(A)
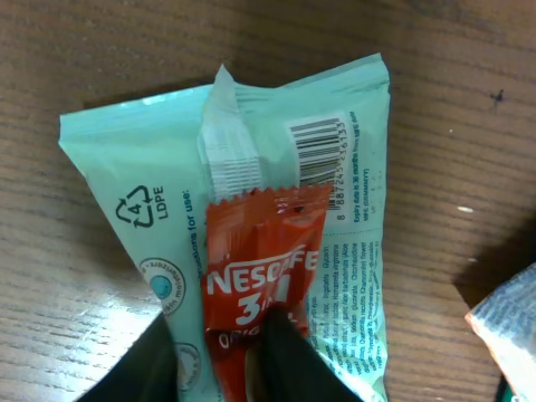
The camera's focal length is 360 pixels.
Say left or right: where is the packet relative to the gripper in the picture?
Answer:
right
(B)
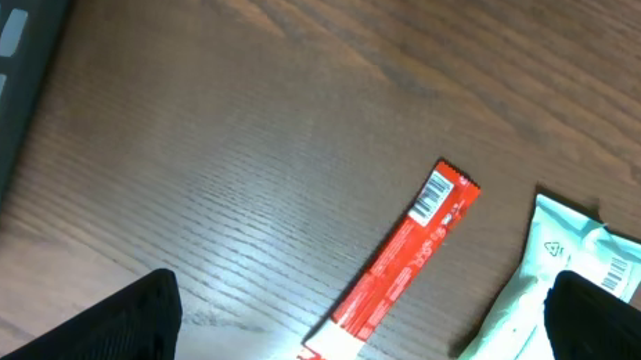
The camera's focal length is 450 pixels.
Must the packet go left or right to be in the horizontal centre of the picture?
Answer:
left
